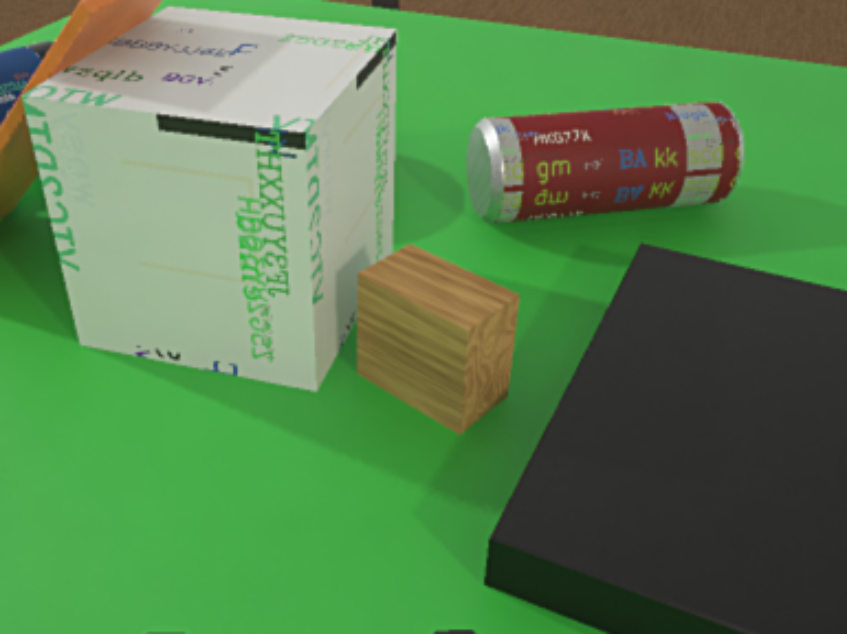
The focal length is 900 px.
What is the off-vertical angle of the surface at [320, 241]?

Approx. 0 deg.

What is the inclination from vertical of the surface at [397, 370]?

Approx. 0 deg.

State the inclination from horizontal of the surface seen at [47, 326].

Approx. 0 deg.

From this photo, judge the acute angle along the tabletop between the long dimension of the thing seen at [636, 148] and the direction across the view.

Approx. 13 deg.

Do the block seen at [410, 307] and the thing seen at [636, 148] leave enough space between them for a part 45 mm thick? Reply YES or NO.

YES.

